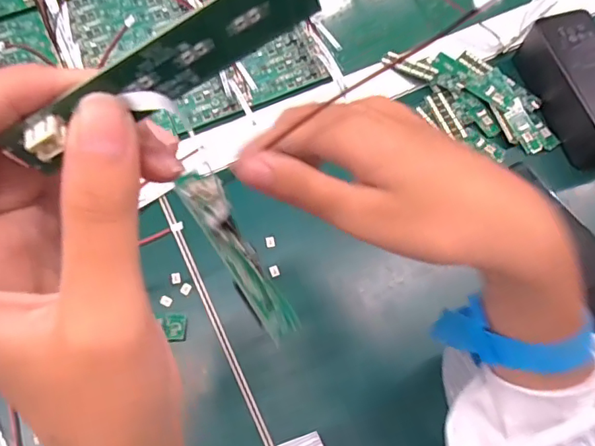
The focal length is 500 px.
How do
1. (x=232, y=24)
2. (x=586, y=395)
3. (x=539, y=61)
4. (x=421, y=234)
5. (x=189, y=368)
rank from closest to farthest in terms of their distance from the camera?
(x=232, y=24) < (x=421, y=234) < (x=586, y=395) < (x=189, y=368) < (x=539, y=61)

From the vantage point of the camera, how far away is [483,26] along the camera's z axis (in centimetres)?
48.5

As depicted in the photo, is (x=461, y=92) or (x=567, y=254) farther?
(x=461, y=92)

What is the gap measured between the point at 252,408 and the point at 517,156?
307 millimetres

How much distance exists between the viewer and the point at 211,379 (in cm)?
38.2

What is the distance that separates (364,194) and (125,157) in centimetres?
10.3

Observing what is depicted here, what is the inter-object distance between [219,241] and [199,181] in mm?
28

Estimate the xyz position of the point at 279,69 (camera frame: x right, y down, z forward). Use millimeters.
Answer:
(-18, -144, 471)

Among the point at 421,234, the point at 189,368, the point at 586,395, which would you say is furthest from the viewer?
the point at 189,368

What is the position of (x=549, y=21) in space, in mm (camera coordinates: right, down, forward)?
(214, -172, 436)

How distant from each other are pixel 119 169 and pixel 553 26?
1.432 feet

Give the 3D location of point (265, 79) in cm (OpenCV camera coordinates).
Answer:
(-3.0, -13.4, 46.8)

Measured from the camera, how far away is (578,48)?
1.396 ft

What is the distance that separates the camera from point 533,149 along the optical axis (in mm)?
442

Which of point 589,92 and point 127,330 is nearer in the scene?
point 127,330

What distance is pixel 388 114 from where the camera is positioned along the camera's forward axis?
0.20 meters

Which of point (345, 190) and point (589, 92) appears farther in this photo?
point (589, 92)

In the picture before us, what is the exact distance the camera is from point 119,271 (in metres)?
0.12

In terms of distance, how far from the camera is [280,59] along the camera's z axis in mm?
476

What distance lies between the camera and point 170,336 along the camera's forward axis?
37.4cm

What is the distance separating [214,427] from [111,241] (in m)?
0.30

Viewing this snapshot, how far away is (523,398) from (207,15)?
0.24m

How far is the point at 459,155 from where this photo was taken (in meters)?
0.20
